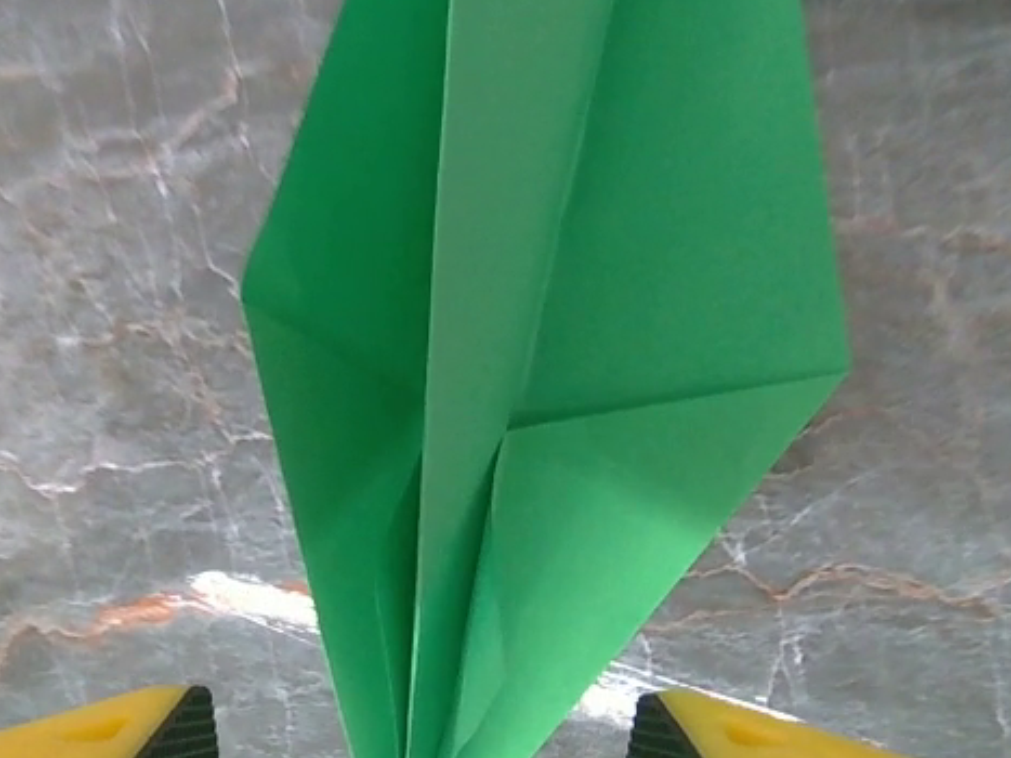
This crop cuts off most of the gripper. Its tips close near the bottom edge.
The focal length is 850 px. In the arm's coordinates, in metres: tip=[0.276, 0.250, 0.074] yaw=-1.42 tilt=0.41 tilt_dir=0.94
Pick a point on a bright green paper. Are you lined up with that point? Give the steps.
Bright green paper: at (544, 286)
Where the gripper would land: (511, 574)
Gap right in the image ≈ 0.004 m
Gap up in the image ≈ 0.047 m
Image right, in the arm's axes = (cos(yaw), sin(yaw)) = (cos(-1.42), sin(-1.42)) = (0.150, -0.989)
Image up, in the arm's axes = (-sin(yaw), cos(yaw)) = (0.989, 0.150)
Move = gap right · image right + gap up · image up = 0.004 · (0.150, -0.989) + 0.047 · (0.989, 0.150) = (0.047, 0.003) m
Goal = tip + move = (0.276, 0.250) + (0.047, 0.003) = (0.323, 0.253) m
Length of the move = √(0.047² + 0.003²) = 0.047 m
Lined up (within 0.02 m)? 0.047 ≥ 0.02, so no
